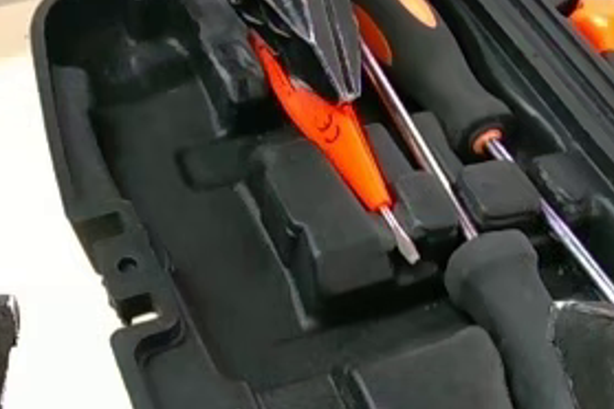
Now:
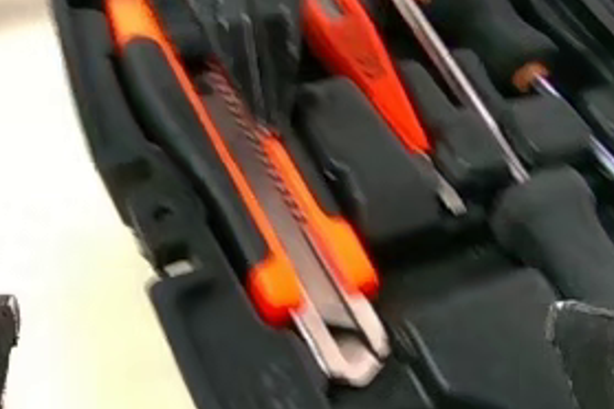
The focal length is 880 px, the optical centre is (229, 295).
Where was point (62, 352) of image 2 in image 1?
[32, 395]
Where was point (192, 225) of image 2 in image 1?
[156, 276]
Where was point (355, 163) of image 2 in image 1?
[314, 221]
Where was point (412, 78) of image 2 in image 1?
[374, 139]
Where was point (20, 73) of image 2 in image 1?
[6, 125]
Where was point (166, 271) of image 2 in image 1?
[129, 320]
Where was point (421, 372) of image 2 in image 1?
out of view
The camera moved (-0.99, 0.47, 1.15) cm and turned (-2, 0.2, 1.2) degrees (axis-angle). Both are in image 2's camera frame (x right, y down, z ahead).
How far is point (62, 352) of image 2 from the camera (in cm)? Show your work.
Same point in image 1: (32, 395)
Lens distortion: small
Without the rotation = (32, 395) rotated by (2, -0.2, -1.2) degrees = (31, 368)
Parallax in x = 31 - 62 = -31 px
Pixels from centre = 31 - 229 = -198 px
Depth = (focal length · move right - pixels from centre · move ahead) / parallax = (880 · (-0.99) - (-198) · 1.15) / (-31) = (-871.2 - (-227.7)) / (-31) = -643.5 / (-31) = 20.8 cm
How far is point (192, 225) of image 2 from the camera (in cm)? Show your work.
Same point in image 1: (156, 276)
Lens distortion: small
Without the rotation = (156, 276) rotated by (2, -0.2, -1.2) degrees = (152, 247)
Parallax in x = 152 - 192 = -40 px
Pixels from centre = 152 - 229 = -77 px
Depth = (focal length · move right - pixels from centre · move ahead) / parallax = (880 · (-0.99) - (-77) · 1.15) / (-40) = (-871.2 - (-88.55)) / (-40) = -782.65 / (-40) = 19.6 cm
